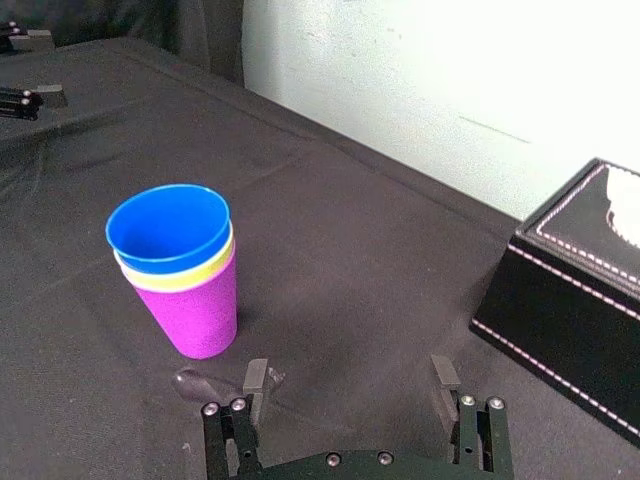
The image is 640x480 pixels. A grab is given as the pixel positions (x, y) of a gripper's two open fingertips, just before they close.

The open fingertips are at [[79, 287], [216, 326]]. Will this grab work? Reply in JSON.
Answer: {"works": false, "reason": "slips"}

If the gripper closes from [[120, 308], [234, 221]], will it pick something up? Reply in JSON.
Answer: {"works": true}

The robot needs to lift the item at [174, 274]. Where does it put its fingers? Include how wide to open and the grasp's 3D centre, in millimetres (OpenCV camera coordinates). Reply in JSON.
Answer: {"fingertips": [[102, 280], [251, 236]], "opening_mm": 84, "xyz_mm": [-81, 6, 224]}

